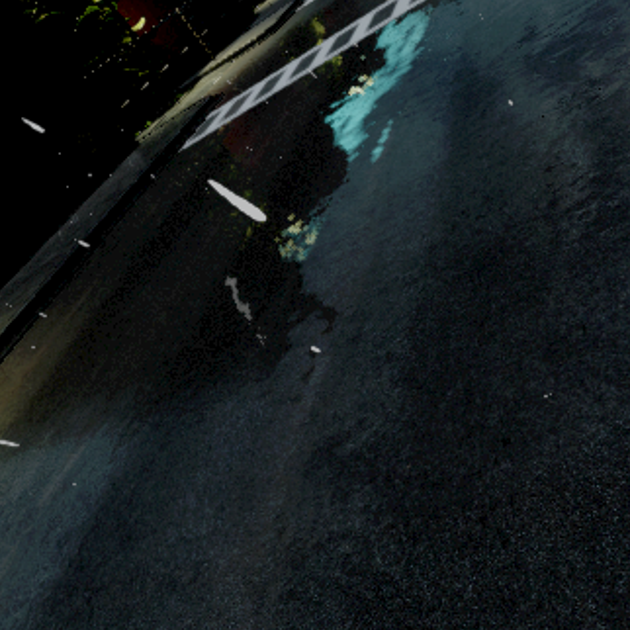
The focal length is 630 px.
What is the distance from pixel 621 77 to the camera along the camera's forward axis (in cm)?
661

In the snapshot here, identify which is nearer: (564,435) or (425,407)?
(564,435)

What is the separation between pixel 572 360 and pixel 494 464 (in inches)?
36.3

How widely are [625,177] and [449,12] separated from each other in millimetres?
9668

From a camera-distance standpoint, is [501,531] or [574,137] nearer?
[501,531]

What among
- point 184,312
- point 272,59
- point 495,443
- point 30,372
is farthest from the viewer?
point 272,59

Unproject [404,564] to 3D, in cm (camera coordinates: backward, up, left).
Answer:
(-386, -155, -57)

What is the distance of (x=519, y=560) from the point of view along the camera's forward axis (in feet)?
11.1

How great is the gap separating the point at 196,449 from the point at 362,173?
485 cm

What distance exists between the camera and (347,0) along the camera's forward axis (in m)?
23.8

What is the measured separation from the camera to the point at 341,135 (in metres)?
11.3

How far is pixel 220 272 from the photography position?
985cm

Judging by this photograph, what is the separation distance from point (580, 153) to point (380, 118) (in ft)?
17.3

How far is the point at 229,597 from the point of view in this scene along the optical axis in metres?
4.63

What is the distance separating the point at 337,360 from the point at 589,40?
5611 mm

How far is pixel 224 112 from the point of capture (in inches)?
832

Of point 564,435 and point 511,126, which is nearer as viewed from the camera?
point 564,435

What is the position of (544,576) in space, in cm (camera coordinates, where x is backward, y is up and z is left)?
(-322, -140, -123)

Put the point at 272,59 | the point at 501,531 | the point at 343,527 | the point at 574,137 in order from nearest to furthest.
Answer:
the point at 501,531
the point at 343,527
the point at 574,137
the point at 272,59

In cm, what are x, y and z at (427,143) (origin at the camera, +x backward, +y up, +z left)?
(-861, 240, -160)

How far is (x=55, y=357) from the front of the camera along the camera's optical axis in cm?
1180

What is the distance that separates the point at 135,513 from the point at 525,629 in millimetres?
4211

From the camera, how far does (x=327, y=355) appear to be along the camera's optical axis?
20.3 feet
